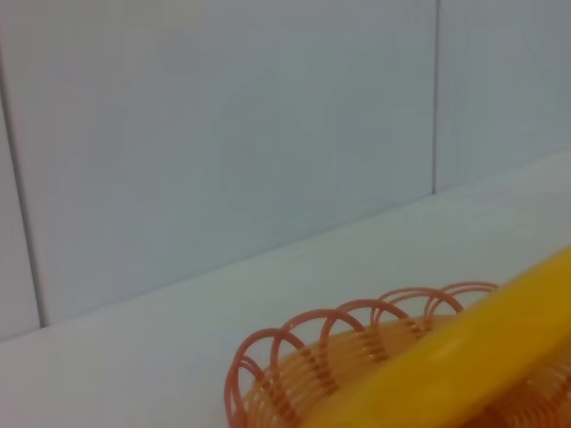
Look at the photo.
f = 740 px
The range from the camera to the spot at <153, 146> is 47.7 centimeters.
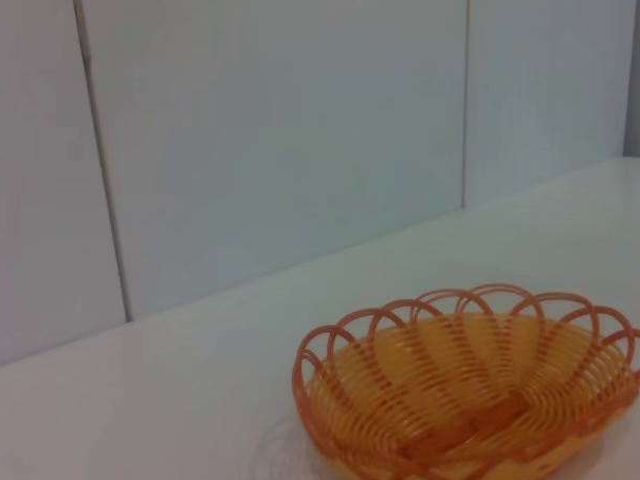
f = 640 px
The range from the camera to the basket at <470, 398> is 32.7 centimeters.
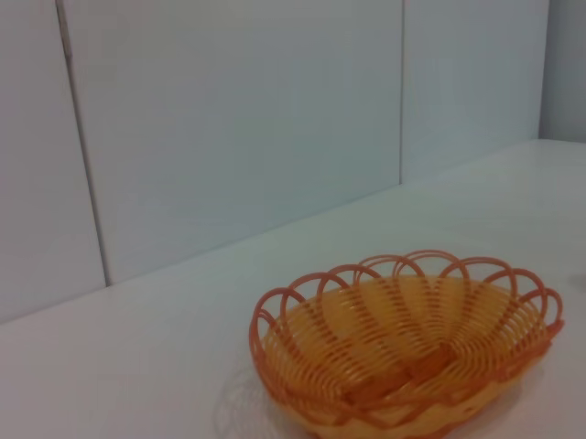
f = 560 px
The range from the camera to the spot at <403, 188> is 68.0 centimeters.
